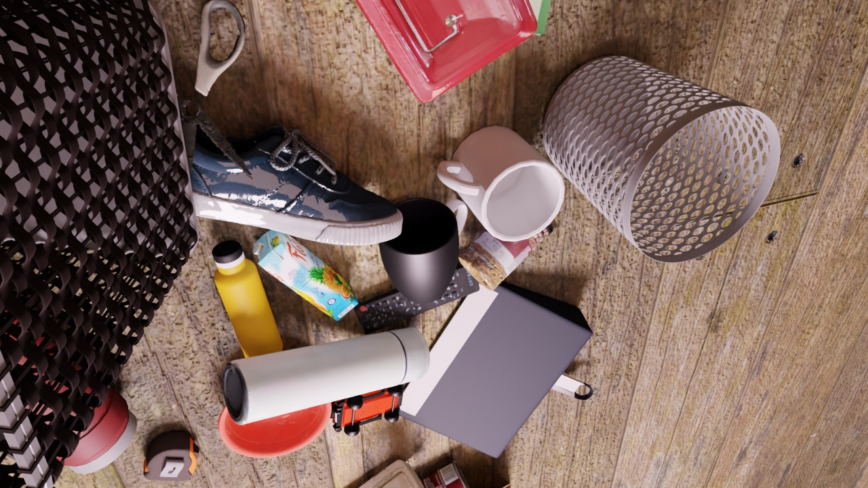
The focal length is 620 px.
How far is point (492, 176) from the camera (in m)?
0.600
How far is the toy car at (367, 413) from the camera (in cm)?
79.0
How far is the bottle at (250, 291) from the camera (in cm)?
65.4
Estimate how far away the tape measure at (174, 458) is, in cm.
74.1
